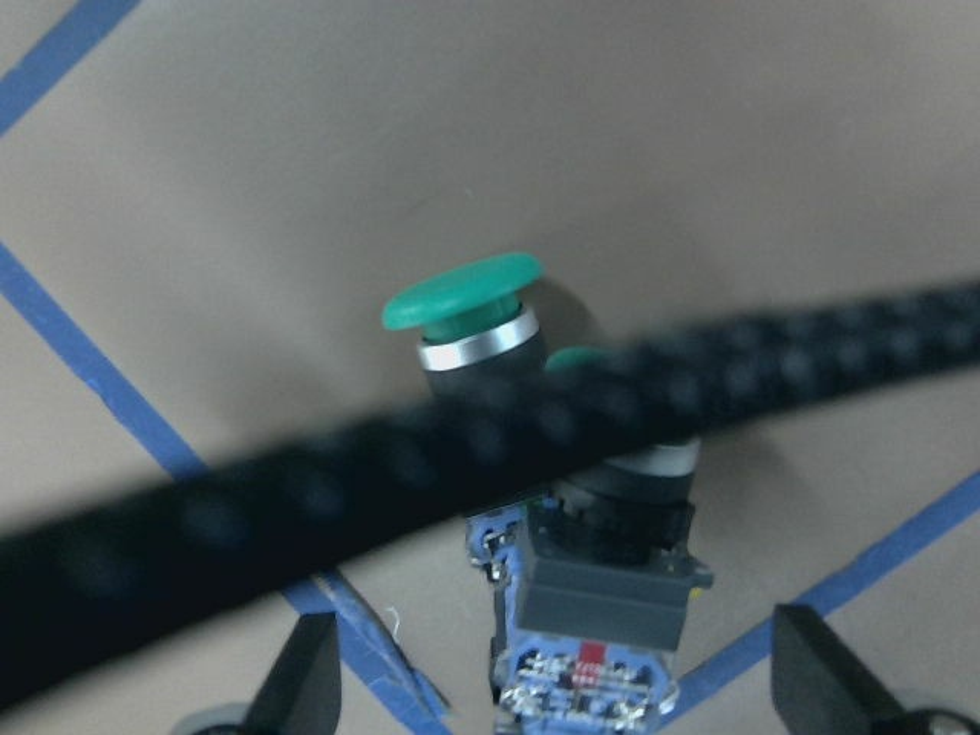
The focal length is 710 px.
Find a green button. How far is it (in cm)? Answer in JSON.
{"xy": [470, 299], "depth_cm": 15.8}
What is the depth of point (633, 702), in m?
0.144
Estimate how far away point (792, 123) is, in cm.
17.5
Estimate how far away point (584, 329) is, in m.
0.185
